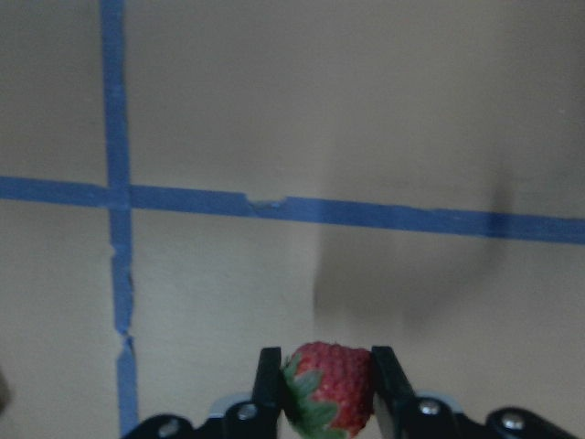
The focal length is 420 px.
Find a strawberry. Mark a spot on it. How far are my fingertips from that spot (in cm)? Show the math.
Where the fingertips would meet: pixel (326, 373), depth ~ 16.0 cm
Strawberry: pixel (327, 377), depth ~ 13.2 cm
Ahead = object depth - fingertip depth = 13.2 - 16.0 = -2.8 cm
Right of the fingertips ~ -0.2 cm
Down from the fingertips ~ -0.9 cm
Total distance = sqrt(ahead**2 + right**2 + down**2) = sqrt((-2.8)**2 + (-0.2)**2 + (-0.9)**2) = 2.9 cm
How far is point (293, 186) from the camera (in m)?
0.171
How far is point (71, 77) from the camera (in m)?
0.170
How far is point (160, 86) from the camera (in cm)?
16.7
